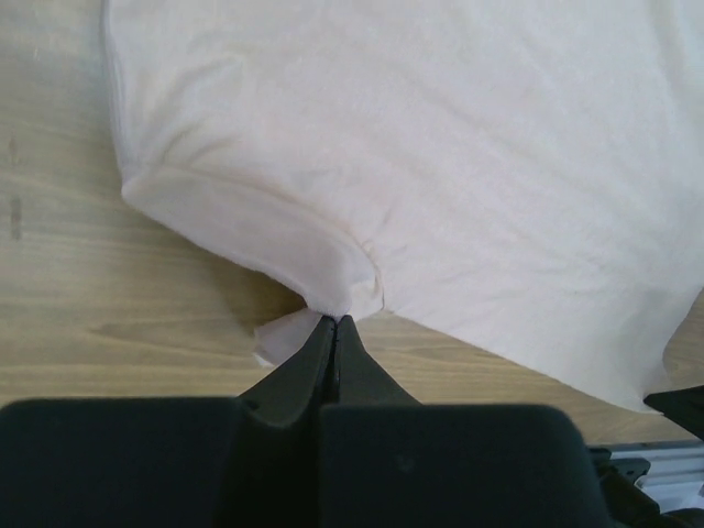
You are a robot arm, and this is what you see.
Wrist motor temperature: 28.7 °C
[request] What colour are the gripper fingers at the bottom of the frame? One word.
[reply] Black
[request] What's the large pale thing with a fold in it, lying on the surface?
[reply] It's a piece of white cloth or a fabric garment.
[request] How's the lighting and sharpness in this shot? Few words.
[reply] Dim, slightly soft and grainy
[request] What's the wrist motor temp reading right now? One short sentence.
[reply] The wrist motor temperature reads 28.7 °C.
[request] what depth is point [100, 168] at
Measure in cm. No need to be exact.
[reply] 24 centimetres
